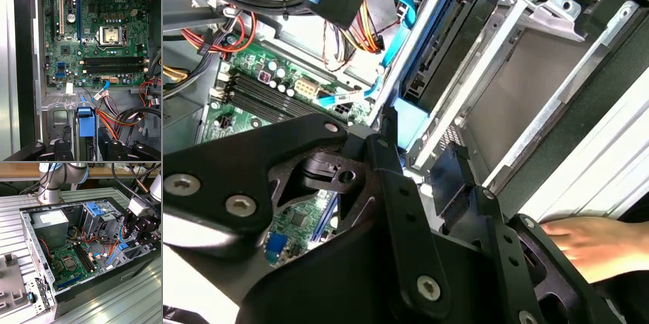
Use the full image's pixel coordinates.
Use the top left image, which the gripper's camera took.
farther from lens, the spot at [84, 40] or the disk at pixel [86, 124]: spot at [84, 40]
the spot at [112, 123] distance from viewpoint (centimeters): 30.1
less depth (the spot at [20, 98] vs the spot at [51, 6]): spot at [20, 98]
